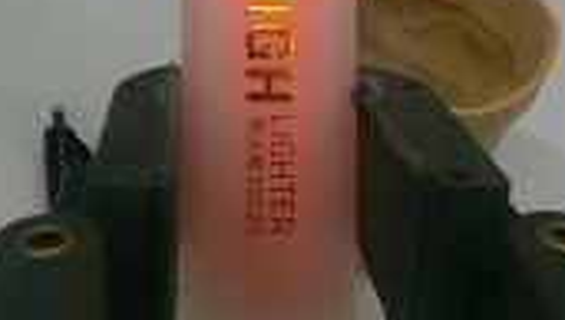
I want to know how far the spot at pixel (411, 160) is from the camera.
A. 17 cm B. 8 cm
B
Estimate the camera's range to the spot at pixel (375, 130).
A. 9 cm B. 19 cm C. 13 cm D. 29 cm
A
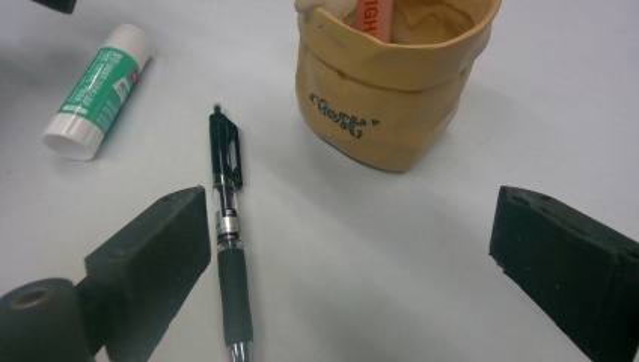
I want to know how far the spot at pixel (262, 20) is from the camera.
A. 101 cm B. 51 cm C. 200 cm D. 26 cm
D
Estimate the camera's range to the spot at pixel (306, 312).
A. 3 cm B. 2 cm C. 7 cm D. 14 cm
D
